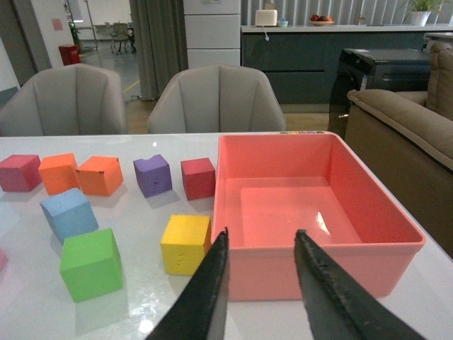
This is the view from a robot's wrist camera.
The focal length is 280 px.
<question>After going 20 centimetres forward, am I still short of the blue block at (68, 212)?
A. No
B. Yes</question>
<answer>B.</answer>
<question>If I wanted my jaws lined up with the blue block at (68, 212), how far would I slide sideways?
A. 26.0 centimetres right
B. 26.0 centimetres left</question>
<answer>B.</answer>
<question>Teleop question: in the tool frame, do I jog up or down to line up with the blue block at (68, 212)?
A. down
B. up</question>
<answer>A.</answer>
